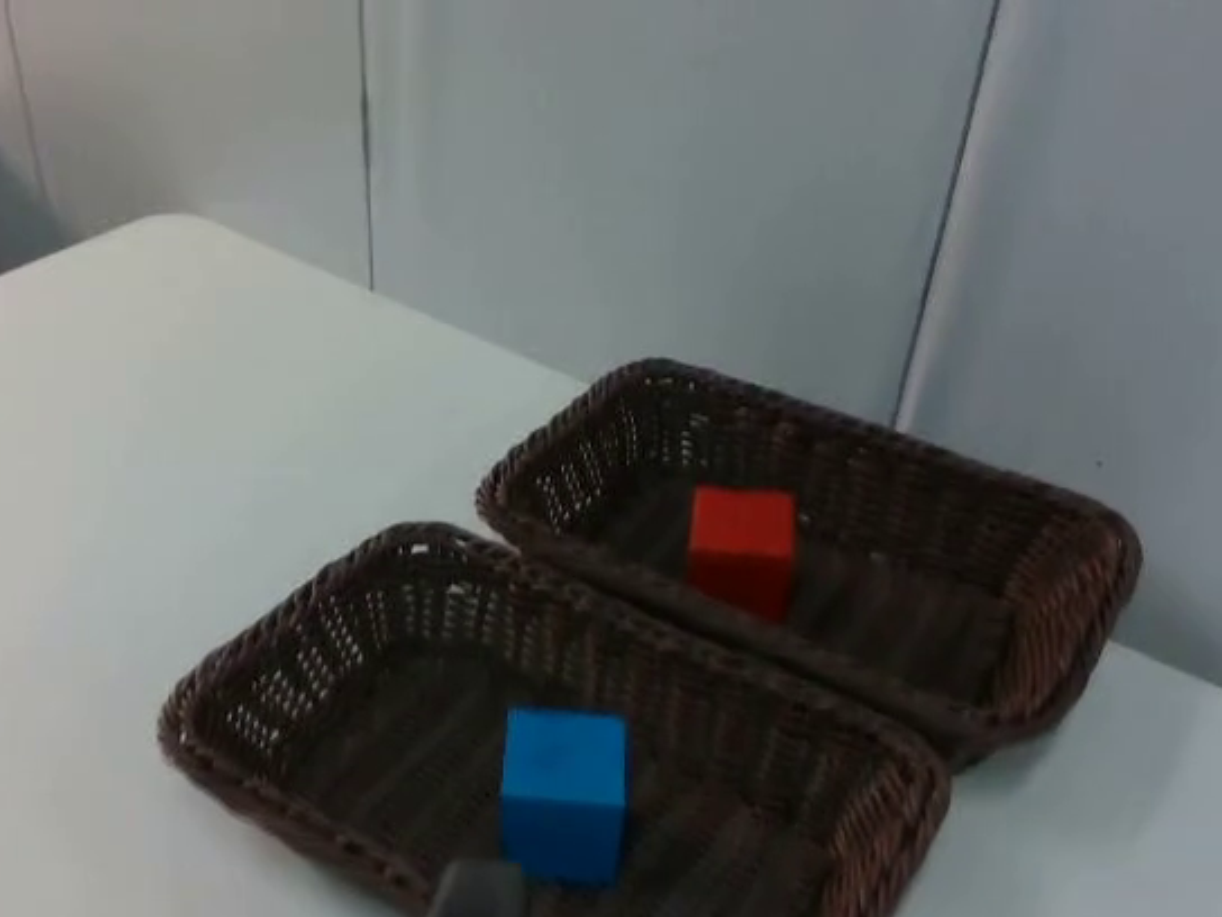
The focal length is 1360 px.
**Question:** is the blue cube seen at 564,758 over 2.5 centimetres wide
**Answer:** Yes

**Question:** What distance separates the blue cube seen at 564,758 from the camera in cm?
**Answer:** 55.0 centimetres.

